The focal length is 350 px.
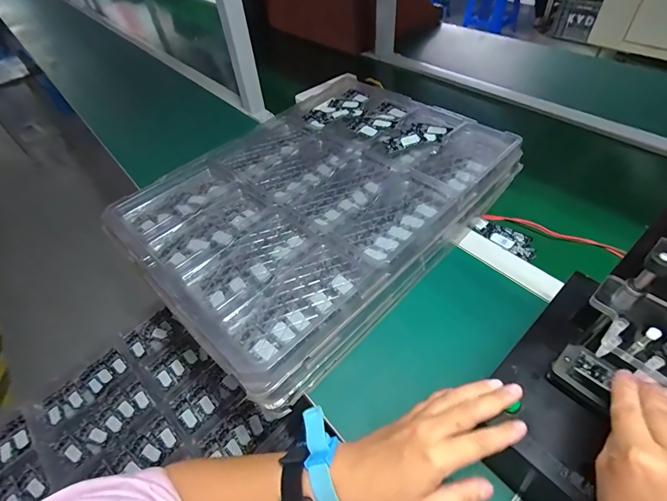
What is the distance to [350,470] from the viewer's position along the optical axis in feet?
0.935

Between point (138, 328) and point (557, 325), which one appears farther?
point (138, 328)

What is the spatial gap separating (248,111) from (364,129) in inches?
13.48

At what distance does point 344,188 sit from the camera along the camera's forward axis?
0.556 m

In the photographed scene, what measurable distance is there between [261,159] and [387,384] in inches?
17.01

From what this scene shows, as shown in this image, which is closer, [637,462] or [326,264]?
[637,462]

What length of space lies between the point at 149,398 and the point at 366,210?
52.6 centimetres

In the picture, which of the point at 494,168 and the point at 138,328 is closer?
the point at 494,168

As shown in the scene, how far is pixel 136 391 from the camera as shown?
668 millimetres

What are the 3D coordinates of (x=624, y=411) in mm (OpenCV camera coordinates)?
(197, 109, 239)

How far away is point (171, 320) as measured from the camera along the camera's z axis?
762mm

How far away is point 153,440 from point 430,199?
611 mm

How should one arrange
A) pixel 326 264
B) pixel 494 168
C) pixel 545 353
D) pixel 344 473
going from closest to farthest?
1. pixel 344 473
2. pixel 545 353
3. pixel 326 264
4. pixel 494 168

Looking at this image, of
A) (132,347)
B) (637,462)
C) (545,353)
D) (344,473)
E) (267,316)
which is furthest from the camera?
(132,347)

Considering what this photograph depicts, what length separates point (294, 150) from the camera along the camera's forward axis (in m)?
0.640

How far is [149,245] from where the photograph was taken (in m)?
0.505

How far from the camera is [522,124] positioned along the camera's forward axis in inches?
40.04

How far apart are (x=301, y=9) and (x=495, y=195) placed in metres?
1.364

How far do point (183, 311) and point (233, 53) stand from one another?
61.8 centimetres

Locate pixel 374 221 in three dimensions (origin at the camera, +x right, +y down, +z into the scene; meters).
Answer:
(0.058, -0.041, 0.500)

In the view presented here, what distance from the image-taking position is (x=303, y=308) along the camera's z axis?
1.314 ft

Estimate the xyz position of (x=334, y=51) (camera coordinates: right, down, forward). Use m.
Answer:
(0.005, -0.957, 1.697)

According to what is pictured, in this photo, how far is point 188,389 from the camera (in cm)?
65.8
